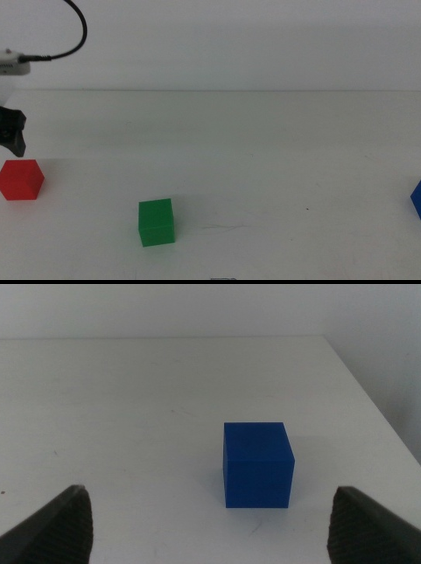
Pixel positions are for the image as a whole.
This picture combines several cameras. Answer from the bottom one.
Q1. For a 9 centimeters opening, is the blue cube at (x=259, y=464) narrow enough? (yes/no)
A1. yes

